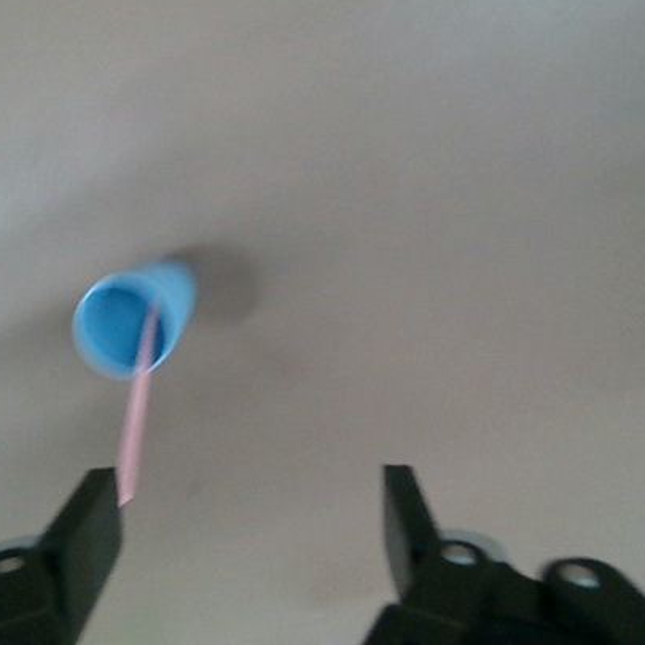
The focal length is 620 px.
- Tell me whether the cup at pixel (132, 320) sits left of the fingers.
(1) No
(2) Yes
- 2
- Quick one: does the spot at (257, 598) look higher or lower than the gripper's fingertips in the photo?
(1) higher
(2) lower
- 2
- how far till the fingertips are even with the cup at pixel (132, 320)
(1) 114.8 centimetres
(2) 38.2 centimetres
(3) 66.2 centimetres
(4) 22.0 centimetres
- 2
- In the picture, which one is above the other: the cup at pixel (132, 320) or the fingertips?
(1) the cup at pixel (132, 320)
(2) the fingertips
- 1
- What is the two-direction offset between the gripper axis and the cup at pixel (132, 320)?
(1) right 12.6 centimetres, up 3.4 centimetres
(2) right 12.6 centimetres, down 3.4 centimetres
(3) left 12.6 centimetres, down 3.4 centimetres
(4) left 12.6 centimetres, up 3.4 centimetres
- 3
